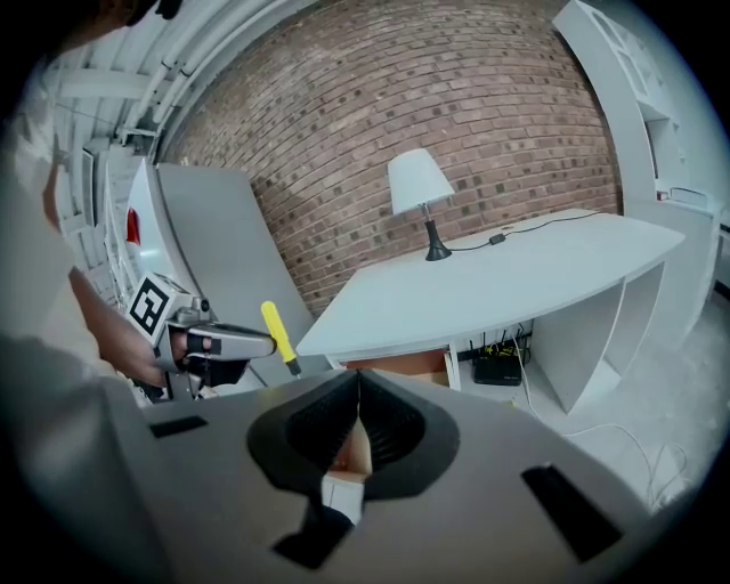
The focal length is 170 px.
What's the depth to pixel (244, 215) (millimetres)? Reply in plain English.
The estimated depth of pixel (244, 215) from the camera is 721mm.
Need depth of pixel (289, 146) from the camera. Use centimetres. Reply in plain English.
In camera coordinates, pixel (289, 146) has a depth of 71.4cm.
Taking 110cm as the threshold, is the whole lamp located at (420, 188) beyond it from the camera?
no
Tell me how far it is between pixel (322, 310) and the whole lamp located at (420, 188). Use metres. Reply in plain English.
Taking depth into account, pixel (322, 310) and the whole lamp located at (420, 188) are 0.892m apart.
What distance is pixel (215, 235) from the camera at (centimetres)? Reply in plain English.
The camera is separated from pixel (215, 235) by 55.5cm.
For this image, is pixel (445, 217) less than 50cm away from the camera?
no
